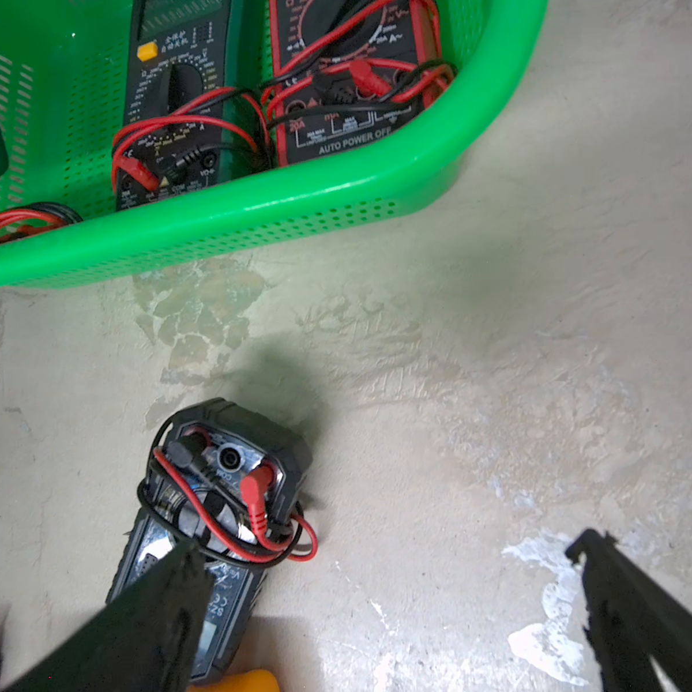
the red meter at column 348, row 78 up/down offset (gripper frame): 111 mm up
sideways offset of the red meter at column 348, row 78 from fingertips: 24 mm left
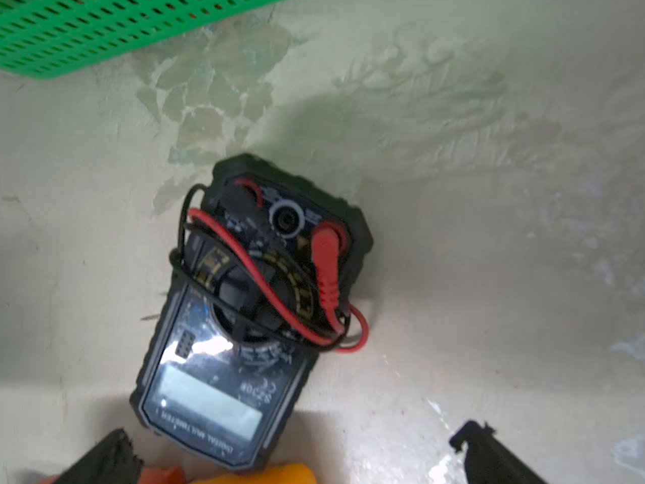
the black multimeter up/down offset (gripper frame): 7 mm up
sideways offset of the black multimeter from fingertips: 24 mm left
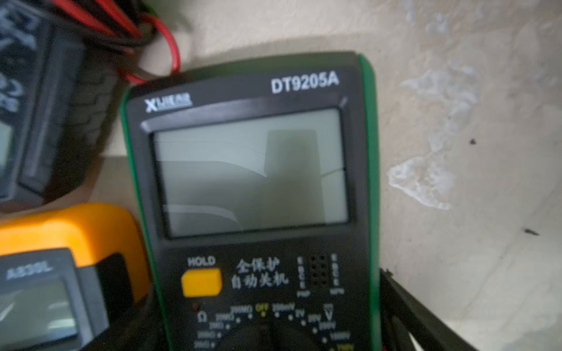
the yellow meter at column 60, row 230 up/down offset (gripper frame): 41 mm up
sideways offset of the yellow meter at column 60, row 230 from fingertips: 76 mm left
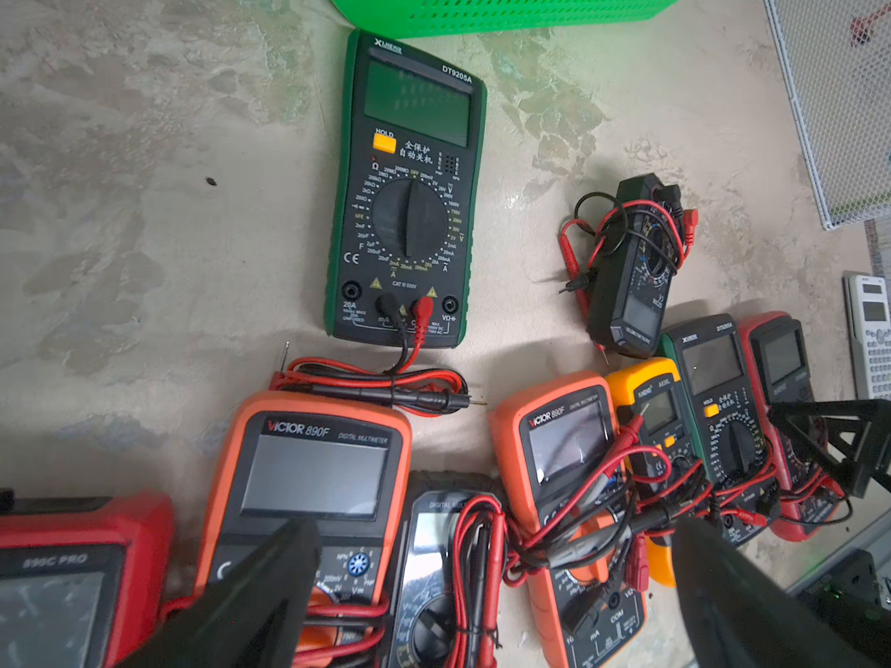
sideways offset of the orange meters at column 310, row 463 from fingertips: 85 mm left
